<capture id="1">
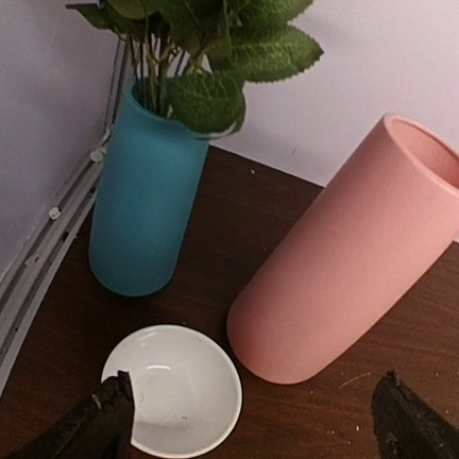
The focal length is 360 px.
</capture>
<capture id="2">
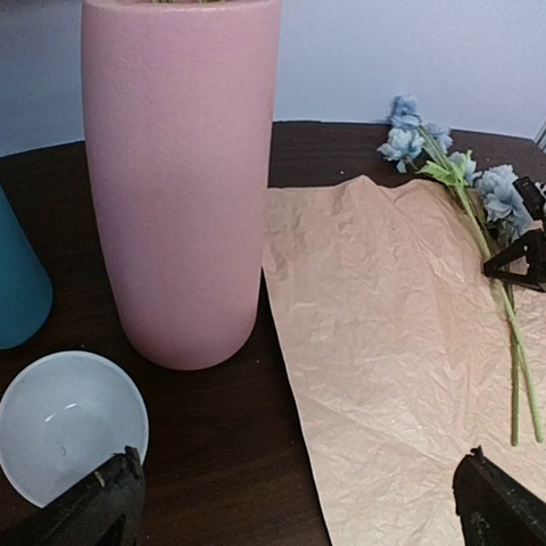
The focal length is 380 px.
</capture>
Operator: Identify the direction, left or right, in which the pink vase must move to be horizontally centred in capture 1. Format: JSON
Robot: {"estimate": "left"}
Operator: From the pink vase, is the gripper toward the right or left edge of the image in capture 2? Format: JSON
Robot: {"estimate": "right"}
